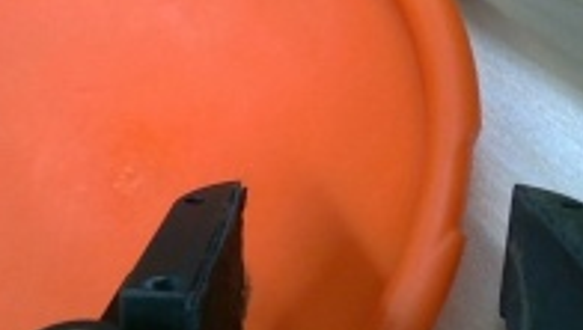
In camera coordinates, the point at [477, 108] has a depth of 11 centimeters.
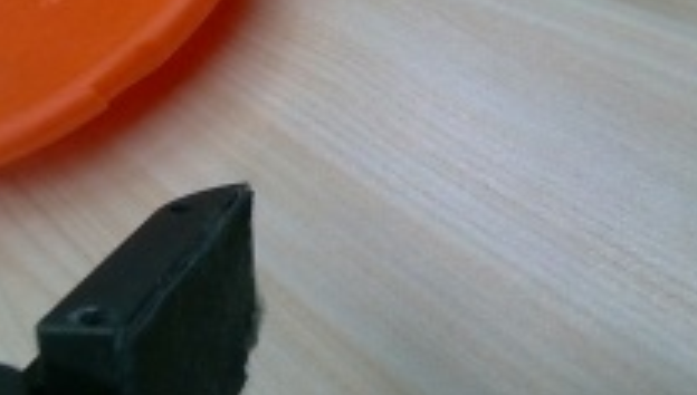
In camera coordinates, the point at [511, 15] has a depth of 17 centimeters.
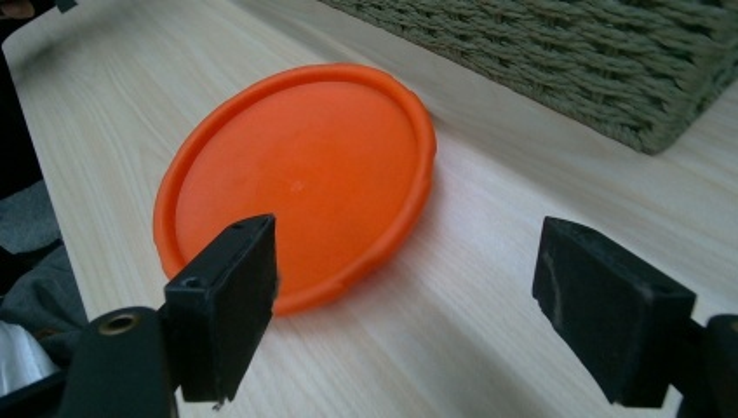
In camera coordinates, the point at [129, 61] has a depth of 34 centimeters.
